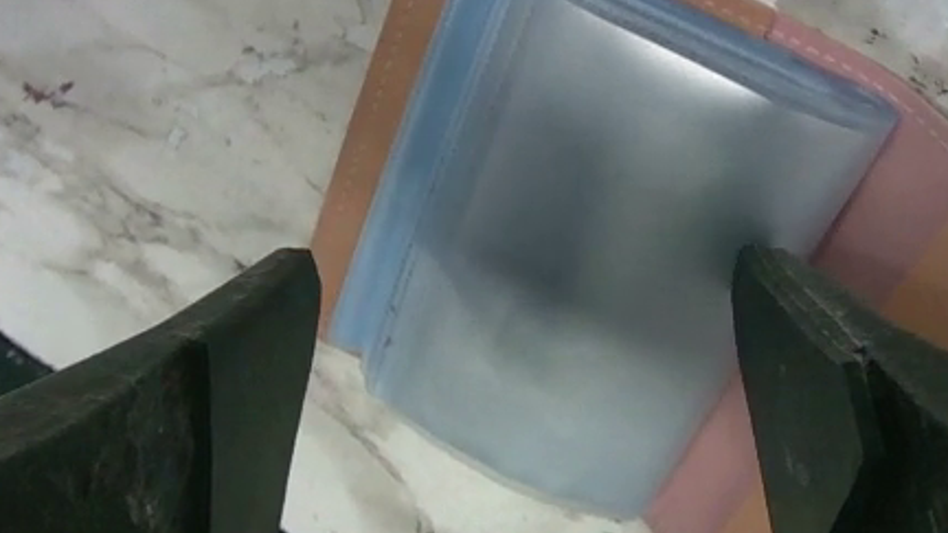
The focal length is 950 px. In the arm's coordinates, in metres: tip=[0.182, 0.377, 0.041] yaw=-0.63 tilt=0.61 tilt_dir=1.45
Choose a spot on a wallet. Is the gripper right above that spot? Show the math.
Wallet: at (613, 123)
Where the gripper would land: (552, 236)
Error right in the image ≈ 0.010 m
Error up in the image ≈ 0.021 m
Image right, in the arm's axes = (cos(yaw), sin(yaw)) = (cos(-0.63), sin(-0.63)) = (0.808, -0.589)
Image up, in the arm's axes = (-sin(yaw), cos(yaw)) = (0.589, 0.808)
Move = error right × image right + error up × image up = 0.010 × (0.808, -0.589) + 0.021 × (0.589, 0.808) = (0.020, 0.011) m
New position = tip + move = (0.182, 0.377) + (0.020, 0.011) = (0.202, 0.388) m
Length of the move = √(0.020² + 0.011²) = 0.023 m
Lined up (within 0.02 m)? 0.023 ≥ 0.02, so no
